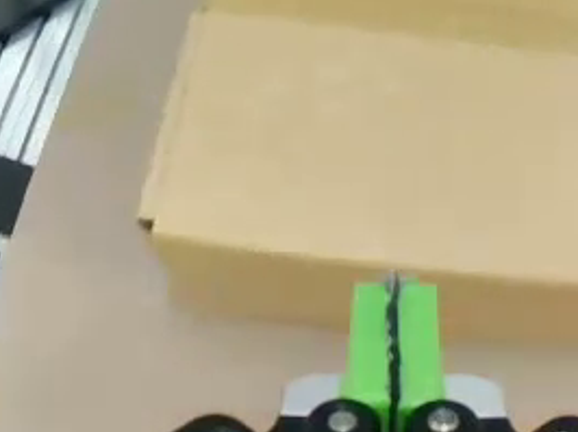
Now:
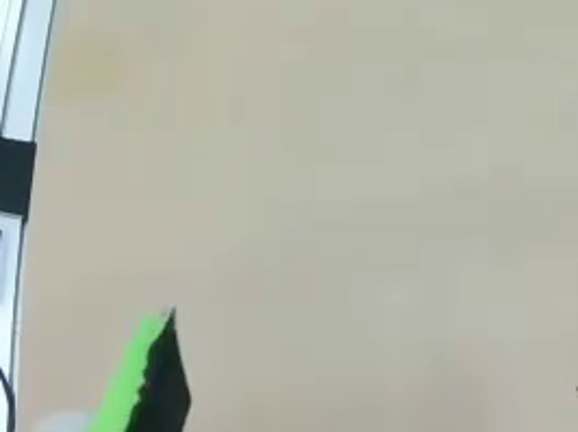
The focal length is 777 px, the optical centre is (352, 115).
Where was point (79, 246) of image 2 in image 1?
[54, 279]
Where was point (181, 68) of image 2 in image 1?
[194, 117]
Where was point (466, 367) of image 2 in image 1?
out of view
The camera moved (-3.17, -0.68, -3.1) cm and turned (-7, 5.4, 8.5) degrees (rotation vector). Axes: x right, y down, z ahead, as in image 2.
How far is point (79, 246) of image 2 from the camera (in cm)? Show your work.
Match in image 1: (54, 279)
Lens distortion: too large to triangulate
Depth ≈ 41.2 cm
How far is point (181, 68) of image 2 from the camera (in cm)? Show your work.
Match in image 1: (194, 117)
Lens distortion: small
With the camera's turn undone = (194, 117) rotated by (7, -5.4, -8.5) degrees = (110, 50)
Shift in x = 110 - 181 = -71 px
Pixels from centre = 110 - 352 = -242 px
Depth = (focal length · move right - pixels from centre · move ahead) / shift = (777 · (-3.17) - (-242) · (-3.1)) / (-71) = (-2463.09 - 750.2) / (-71) = -3213.29 / (-71) = 45.3 cm
